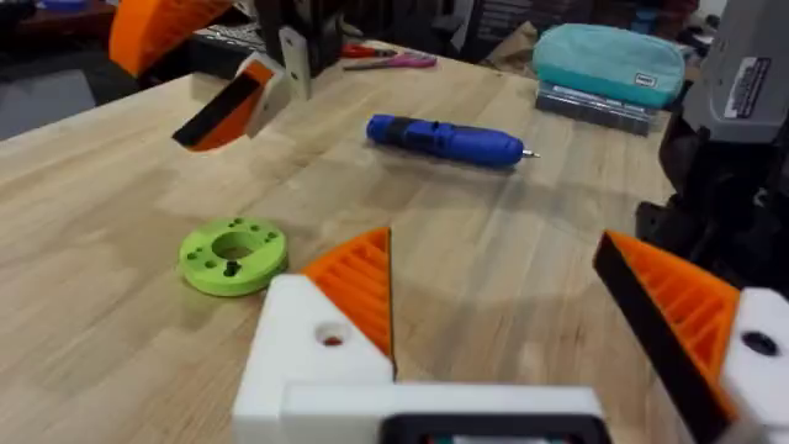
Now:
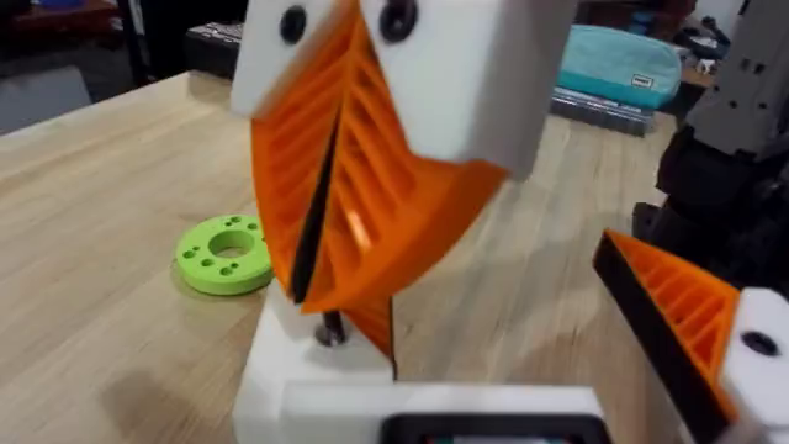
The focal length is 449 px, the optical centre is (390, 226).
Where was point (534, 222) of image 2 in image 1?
[537, 222]
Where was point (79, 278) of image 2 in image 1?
[84, 280]
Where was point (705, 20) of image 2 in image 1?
[709, 18]
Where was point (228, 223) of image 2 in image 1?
[232, 225]
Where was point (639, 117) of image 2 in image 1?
[642, 116]
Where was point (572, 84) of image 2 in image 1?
[576, 84]
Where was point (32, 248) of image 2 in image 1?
[37, 250]
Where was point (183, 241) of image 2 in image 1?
[186, 242]
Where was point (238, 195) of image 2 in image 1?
[242, 196]
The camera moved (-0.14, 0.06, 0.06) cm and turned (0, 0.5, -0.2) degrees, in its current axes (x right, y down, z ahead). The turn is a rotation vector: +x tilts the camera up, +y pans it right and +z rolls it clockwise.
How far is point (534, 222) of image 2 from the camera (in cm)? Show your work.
Match in image 1: (537, 222)
Lens distortion: small
Without the rotation = (537, 222) rotated by (0, -0.5, 0.2) degrees = (533, 223)
Parallax in x = 533 − 534 = -1 px, too small to triangulate
Depth by eye ≈ 50.7 cm
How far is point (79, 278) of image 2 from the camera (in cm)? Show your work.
Match in image 1: (84, 280)
Lens distortion: small
Without the rotation = (84, 280) rotated by (0, -0.5, 0.2) degrees = (78, 279)
Parallax in x = 78 − 79 = -1 px, too small to triangulate
Depth by eye ≈ 36.5 cm
